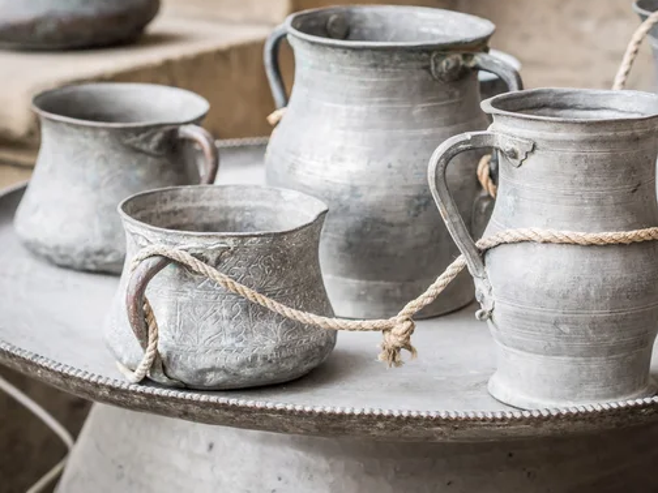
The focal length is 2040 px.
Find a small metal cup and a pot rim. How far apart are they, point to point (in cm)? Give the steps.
Small metal cup: at (210, 311), depth ≈ 129.7 cm
Pot rim: at (402, 9), depth ≈ 153.4 cm
Offset across the image ≈ 24.9 cm
Depth offset = 153.4 - 129.7 = 23.7 cm
Distance = sqrt(offset across the image^2 + depth offset^2) = sqrt(24.9^2 + 23.7^2) = 34.4 cm
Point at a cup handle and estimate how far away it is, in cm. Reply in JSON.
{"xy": [451, 206], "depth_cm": 128.6}
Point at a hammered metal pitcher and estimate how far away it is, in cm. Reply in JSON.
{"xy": [575, 284], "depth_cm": 125.5}
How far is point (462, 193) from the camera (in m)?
1.44
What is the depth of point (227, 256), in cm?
129.0
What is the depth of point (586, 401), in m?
1.28
